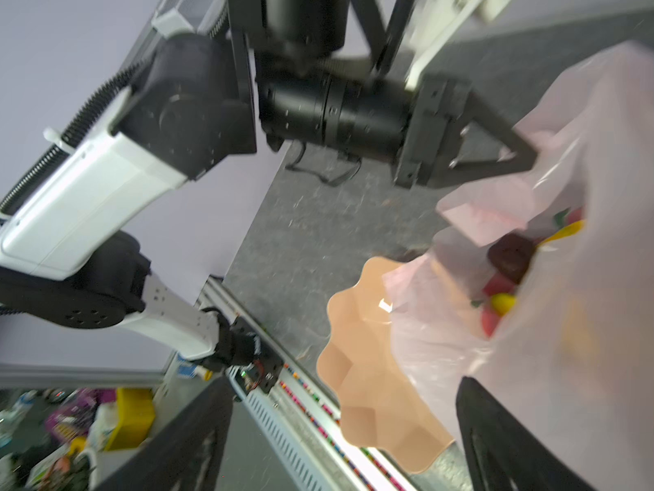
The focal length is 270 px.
the spot at pixel <137, 291> or the spot at pixel <97, 474> nearer to camera The spot at pixel <137, 291> is the nearer one.
Which is nearest the camera out of the spot at pixel <471, 437> and the spot at pixel <130, 462>? The spot at pixel <130, 462>, it seems.
i need the depth for the spot at pixel <142, 420> Roughly 749 mm.
Tell me whether the spot at pixel <326, 265> is closer to the camera than the spot at pixel <181, 434>. No.
